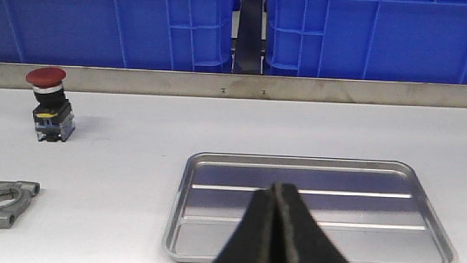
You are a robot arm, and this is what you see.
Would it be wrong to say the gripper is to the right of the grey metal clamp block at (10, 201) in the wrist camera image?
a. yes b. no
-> b
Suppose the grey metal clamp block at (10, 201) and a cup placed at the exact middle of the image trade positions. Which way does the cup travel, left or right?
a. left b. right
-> a
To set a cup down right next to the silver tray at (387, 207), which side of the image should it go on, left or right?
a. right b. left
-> a
